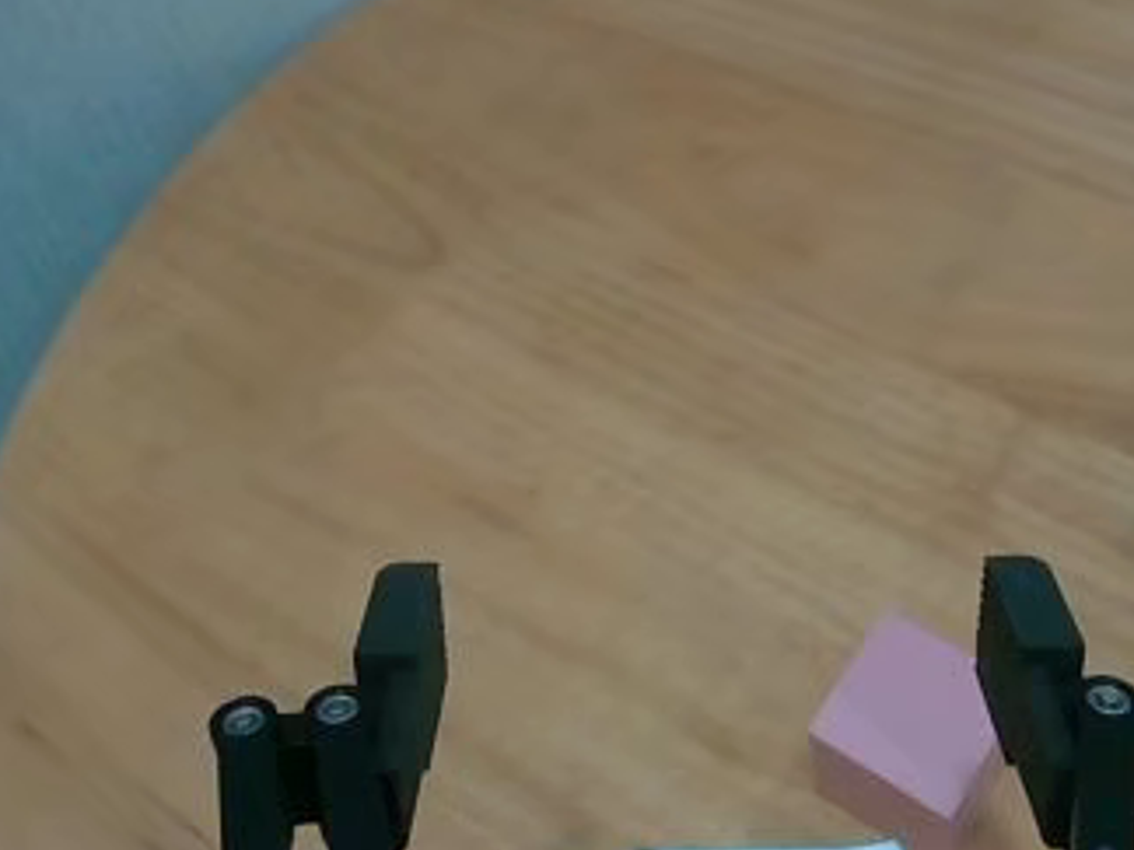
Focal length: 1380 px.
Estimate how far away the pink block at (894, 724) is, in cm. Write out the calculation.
Real size ≈ 3.1 cm
Edges: (834, 686), (985, 782)
Size in pixels = √((985 - 834)² + (782 - 686)²) = 179 px
Distance = focal length × real size / size in pixels = 1380 × 3.1 / 179 = 23.9 cm
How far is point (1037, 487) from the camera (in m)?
0.318
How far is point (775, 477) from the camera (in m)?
0.332
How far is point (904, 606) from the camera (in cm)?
30.4
